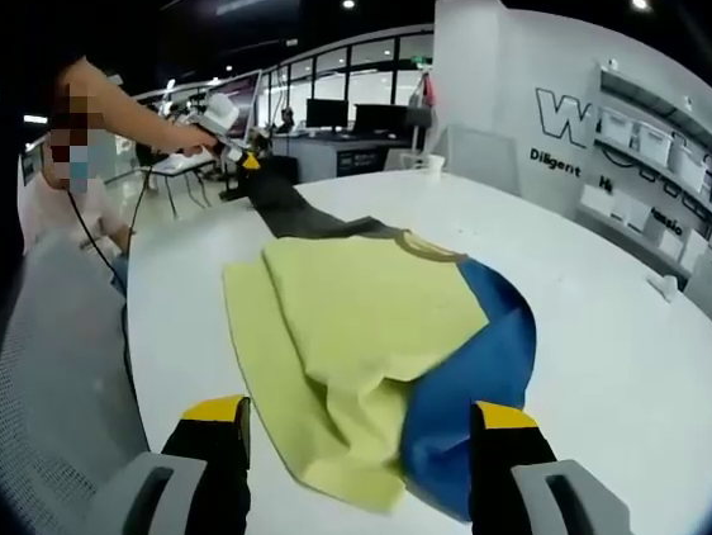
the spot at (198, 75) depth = 4.365 m
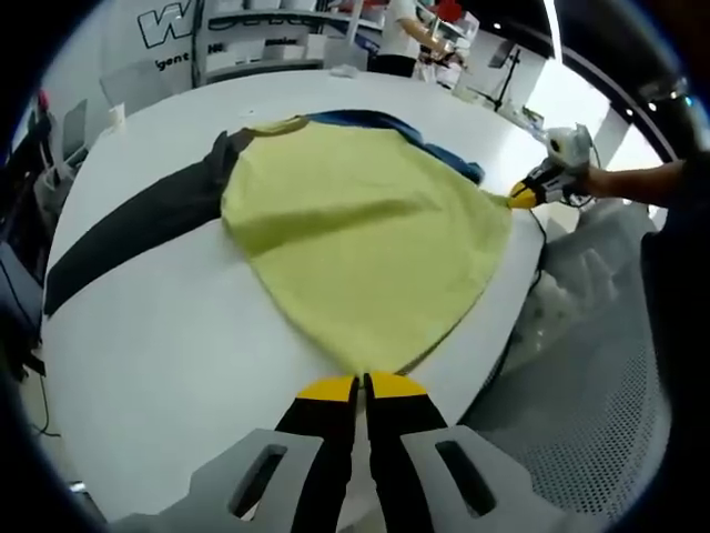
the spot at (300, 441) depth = 0.053 m
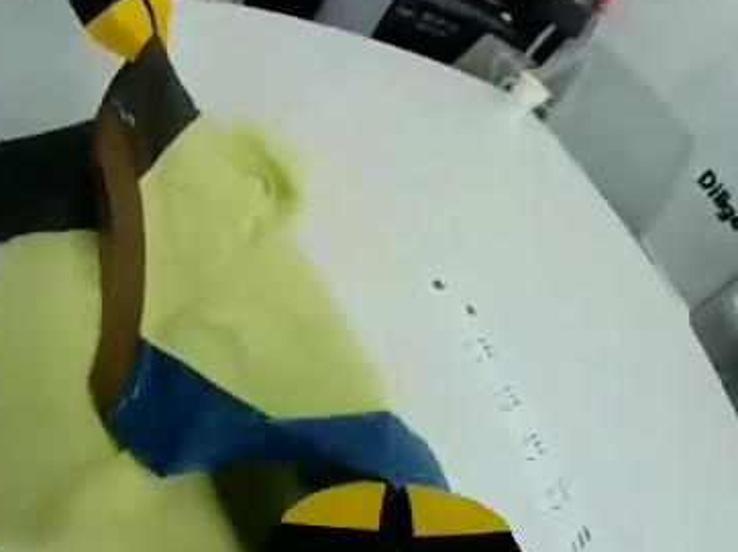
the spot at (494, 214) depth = 0.447 m
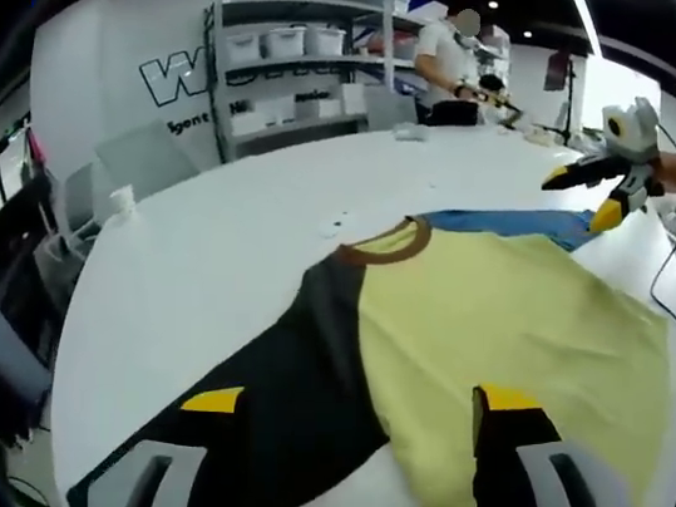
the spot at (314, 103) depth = 2.067 m
